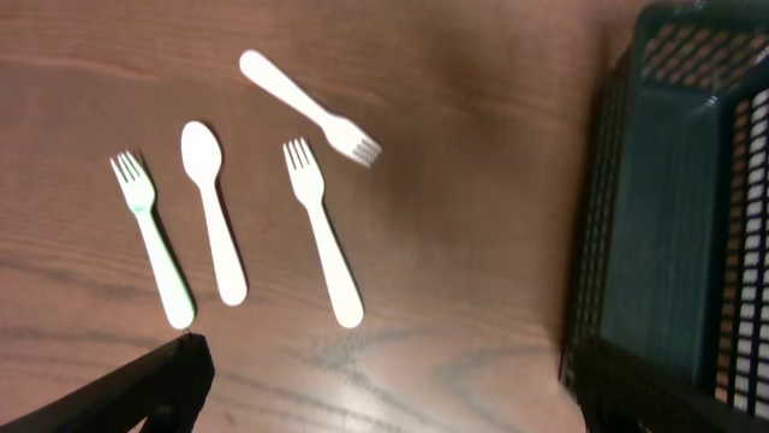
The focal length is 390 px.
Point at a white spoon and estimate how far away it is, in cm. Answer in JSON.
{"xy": [201, 152], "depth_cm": 34.6}
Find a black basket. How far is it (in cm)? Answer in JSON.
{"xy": [663, 300], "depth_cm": 30.6}
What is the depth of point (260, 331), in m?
0.32
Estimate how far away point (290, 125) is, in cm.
34.9
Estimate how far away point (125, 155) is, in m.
0.35
